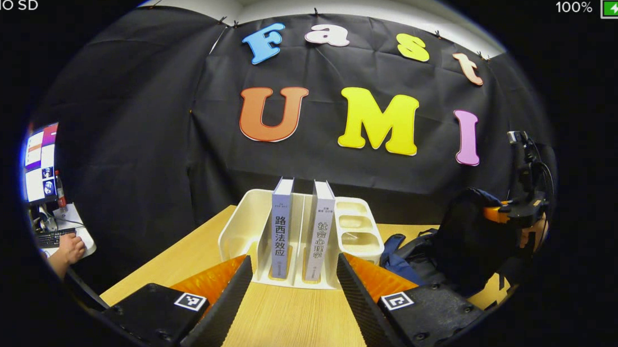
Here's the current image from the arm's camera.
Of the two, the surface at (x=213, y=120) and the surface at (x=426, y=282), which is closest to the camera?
The surface at (x=426, y=282)
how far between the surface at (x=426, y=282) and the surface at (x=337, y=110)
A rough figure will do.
Approximately 30 inches
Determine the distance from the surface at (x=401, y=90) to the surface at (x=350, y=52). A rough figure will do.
Approximately 12 inches
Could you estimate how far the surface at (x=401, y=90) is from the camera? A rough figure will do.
Approximately 26 inches
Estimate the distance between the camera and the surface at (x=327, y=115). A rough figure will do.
Approximately 28 inches
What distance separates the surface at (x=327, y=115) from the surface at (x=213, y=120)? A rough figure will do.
Approximately 21 inches
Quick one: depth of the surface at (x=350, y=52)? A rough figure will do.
Approximately 25 inches
